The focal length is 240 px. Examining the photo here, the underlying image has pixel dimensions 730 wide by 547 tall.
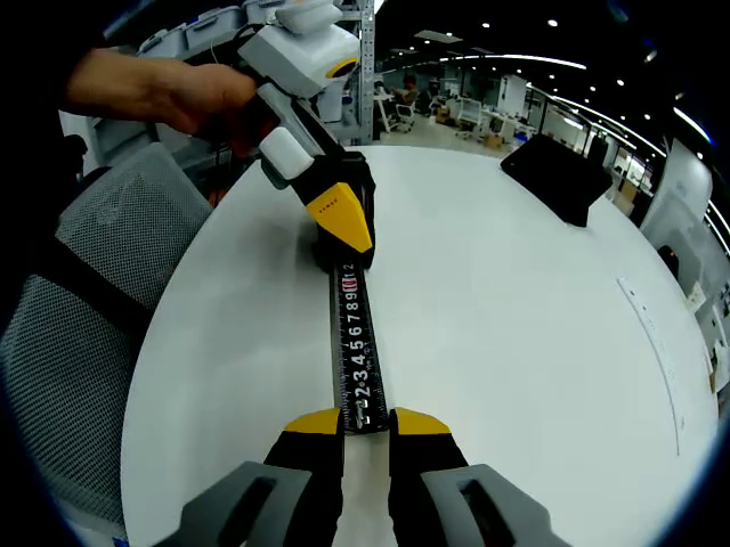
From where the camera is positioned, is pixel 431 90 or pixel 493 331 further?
pixel 431 90

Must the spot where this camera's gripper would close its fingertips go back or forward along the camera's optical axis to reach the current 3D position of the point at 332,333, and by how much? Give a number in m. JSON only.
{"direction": "forward", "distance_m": 0.040}

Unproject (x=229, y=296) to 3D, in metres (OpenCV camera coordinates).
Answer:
(-0.121, 0.005, 0.187)

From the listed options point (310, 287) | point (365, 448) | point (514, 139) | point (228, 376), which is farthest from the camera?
point (514, 139)

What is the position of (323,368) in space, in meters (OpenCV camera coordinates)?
(-0.029, 0.050, 0.148)

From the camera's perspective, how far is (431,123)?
12.570ft

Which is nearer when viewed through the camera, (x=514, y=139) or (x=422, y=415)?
(x=422, y=415)

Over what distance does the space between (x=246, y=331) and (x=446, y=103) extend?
522.2 cm

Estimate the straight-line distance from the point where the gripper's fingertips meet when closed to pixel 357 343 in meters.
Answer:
0.036

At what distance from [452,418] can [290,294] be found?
0.151m

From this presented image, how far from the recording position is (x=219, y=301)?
0.183 metres

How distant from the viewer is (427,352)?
15.7cm

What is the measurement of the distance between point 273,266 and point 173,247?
17.2cm

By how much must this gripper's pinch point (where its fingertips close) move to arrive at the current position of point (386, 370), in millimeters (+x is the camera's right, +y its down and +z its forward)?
(7, -11, 23)

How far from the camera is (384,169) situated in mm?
372

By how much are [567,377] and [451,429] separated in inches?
4.44

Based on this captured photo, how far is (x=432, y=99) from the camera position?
3.814 meters

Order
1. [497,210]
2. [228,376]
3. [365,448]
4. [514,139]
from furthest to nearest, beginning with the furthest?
[514,139], [497,210], [228,376], [365,448]

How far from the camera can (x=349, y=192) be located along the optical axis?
0.162m

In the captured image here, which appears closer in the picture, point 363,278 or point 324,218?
point 324,218

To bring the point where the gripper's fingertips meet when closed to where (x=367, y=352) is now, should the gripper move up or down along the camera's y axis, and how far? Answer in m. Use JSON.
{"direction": "up", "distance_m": 0.026}

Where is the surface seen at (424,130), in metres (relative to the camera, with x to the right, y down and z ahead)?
(0.991, -2.809, 3.472)

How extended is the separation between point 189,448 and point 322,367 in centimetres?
11.4

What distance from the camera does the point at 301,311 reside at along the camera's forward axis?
0.585 ft

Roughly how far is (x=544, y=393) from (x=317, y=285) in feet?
0.656

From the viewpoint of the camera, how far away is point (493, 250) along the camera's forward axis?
0.763 ft

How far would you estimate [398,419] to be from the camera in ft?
0.300
